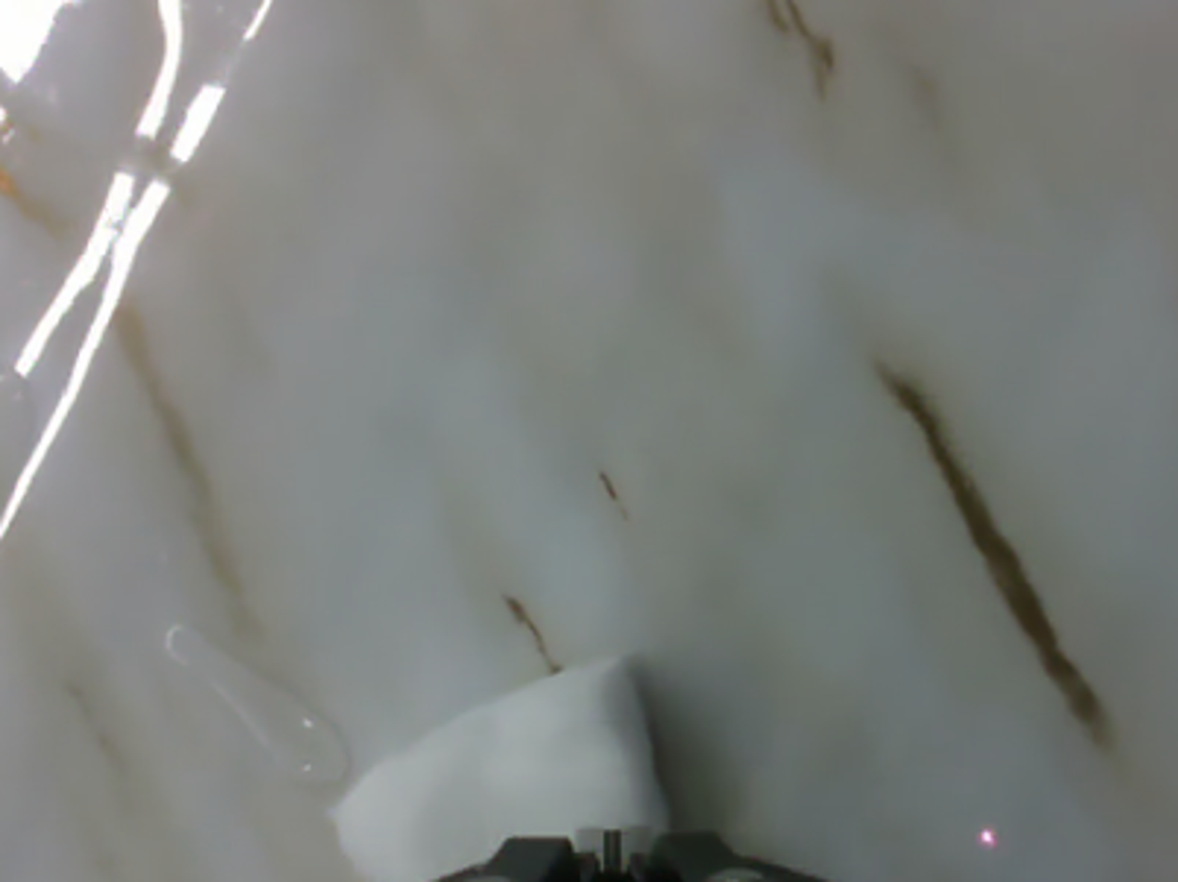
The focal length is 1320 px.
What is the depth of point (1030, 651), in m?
0.281
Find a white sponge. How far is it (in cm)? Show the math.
Location: (531, 769)
Endpoints: (336, 818), (649, 740)
Size in the image = sqrt((649 - 336)**2 + (818 - 740)**2) = 323 px
Physical size ~ 7.1 cm
Distance = focal length * physical size / size in the image = 1320 * 7.1 / 323 = 29.0 cm
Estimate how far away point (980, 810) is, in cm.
28.0
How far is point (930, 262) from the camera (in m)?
0.288
